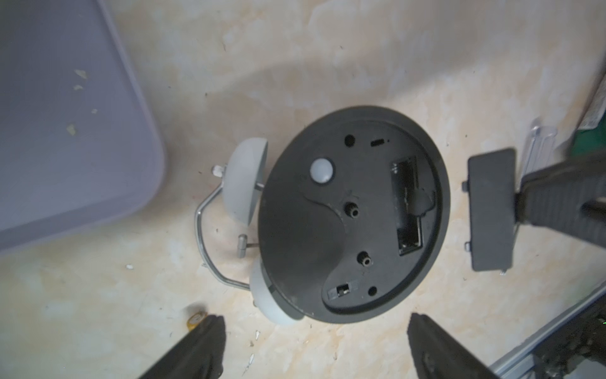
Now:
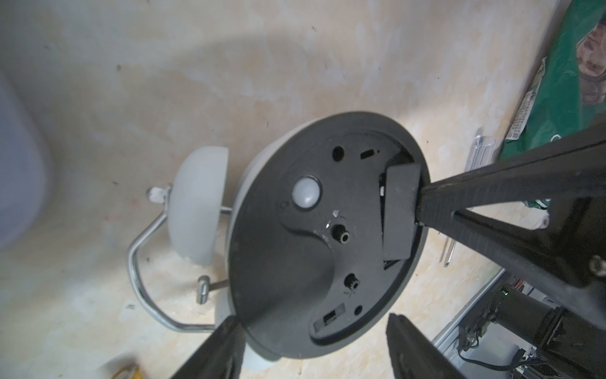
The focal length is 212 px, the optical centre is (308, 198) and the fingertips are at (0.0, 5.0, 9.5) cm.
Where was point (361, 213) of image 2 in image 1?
[373, 195]
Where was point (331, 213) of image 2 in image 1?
[343, 191]
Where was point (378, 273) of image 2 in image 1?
[394, 257]
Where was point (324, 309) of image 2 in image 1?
[337, 280]
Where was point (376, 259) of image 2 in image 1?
[390, 243]
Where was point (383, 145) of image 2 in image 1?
[393, 135]
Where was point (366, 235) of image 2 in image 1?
[379, 217]
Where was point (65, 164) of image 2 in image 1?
[173, 159]
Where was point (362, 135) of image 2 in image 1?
[373, 126]
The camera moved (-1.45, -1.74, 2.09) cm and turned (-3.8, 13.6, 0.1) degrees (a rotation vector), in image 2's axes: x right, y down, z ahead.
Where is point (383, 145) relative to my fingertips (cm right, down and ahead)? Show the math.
In image 1: (393, 135)
Lens distortion: small
Without the rotation = (393, 135) rotated by (3.8, -13.6, -0.1) degrees = (340, 124)
Disparity in x = 340 - 383 = -43 px
Pixels from centre = 340 - 308 = 32 px
Depth = (focal length × move right - pixels from centre × move ahead) / disparity = (212 × (-1.45) - 32 × 2.09) / (-43) = (-307.4 - 66.88) / (-43) = -374.28 / (-43) = 8.7 cm
Right of the camera = (x - centre x) × depth / focal length = (383 - 308) × 8.7 / 212 = 3.1 cm
Down from the camera = (y - centre y) × depth / focal length = (145 - 198) × 8.7 / 212 = -2.2 cm
Offset = (right, down, depth) - fingertips = (3.1, -2.2, 8.7) - (0.0, 5.0, 9.5) = (3.1, -7.2, -0.8) cm
Between the fingers? no
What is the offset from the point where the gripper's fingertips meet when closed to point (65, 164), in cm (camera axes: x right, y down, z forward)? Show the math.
In image 1: (173, 159)
Lens distortion: small
Without the rotation = (173, 159) rotated by (3.8, -13.6, -0.1) degrees = (84, 134)
Disparity in y = 134 - 164 = -30 px
Pixels from centre = 134 - 198 = -64 px
Depth = (focal length × move down - pixels from centre × move ahead) / disparity = (212 × (-1.74) - (-64) × 2.09) / (-30) = (-368.88 - (-133.76)) / (-30) = -235.12 / (-30) = 7.8 cm
Right of the camera = (x - centre x) × depth / focal length = (65 - 308) × 7.8 / 212 = -8.9 cm
Down from the camera = (y - centre y) × depth / focal length = (164 - 198) × 7.8 / 212 = -1.3 cm
Offset = (right, down, depth) - fingertips = (-8.9, -1.3, 7.8) - (0.0, 5.0, 9.5) = (-8.9, -6.3, -1.7) cm
Between the fingers? no
